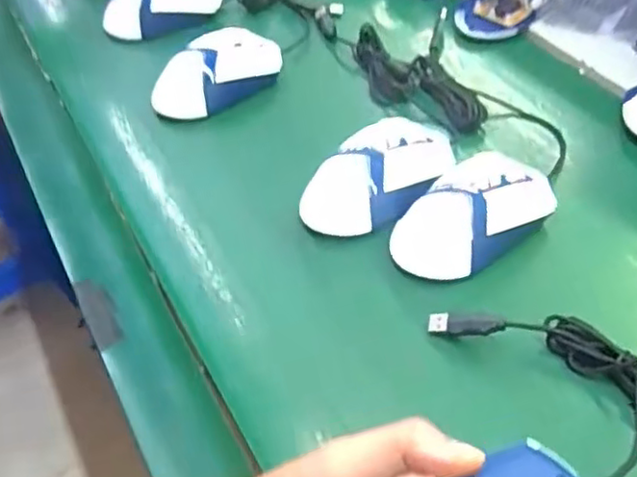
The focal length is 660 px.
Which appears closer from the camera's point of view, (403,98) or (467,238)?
(467,238)

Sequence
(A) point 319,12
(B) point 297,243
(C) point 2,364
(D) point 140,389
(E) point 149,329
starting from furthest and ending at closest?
1. (C) point 2,364
2. (A) point 319,12
3. (B) point 297,243
4. (E) point 149,329
5. (D) point 140,389

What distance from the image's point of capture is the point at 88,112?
66.7 cm

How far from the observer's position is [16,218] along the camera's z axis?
1.302 metres

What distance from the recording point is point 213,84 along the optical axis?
590 millimetres

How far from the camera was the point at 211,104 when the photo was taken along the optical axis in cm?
59.4

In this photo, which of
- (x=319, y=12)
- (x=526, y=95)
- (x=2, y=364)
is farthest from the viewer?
(x=2, y=364)

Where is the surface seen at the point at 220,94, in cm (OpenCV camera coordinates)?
(-8.8, -13.0, 59.5)

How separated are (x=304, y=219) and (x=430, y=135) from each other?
121 millimetres

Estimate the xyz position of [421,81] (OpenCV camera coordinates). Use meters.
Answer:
(0.093, -0.141, 0.589)

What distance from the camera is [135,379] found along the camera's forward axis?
40.6cm

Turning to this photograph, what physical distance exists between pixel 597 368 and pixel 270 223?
0.253 metres

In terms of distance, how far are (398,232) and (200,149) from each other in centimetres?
21.8

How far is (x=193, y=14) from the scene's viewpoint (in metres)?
0.704

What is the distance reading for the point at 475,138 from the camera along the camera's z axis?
0.553 meters

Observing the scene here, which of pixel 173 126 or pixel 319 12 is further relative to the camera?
pixel 319 12

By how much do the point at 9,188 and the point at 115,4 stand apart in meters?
0.677

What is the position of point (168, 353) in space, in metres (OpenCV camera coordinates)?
(-0.097, 0.074, 0.426)

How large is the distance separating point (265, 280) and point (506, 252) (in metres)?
0.172

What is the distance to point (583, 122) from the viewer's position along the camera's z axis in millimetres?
542

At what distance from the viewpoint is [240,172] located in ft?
1.834

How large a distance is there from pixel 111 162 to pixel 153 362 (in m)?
0.258

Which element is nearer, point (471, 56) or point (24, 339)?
point (471, 56)
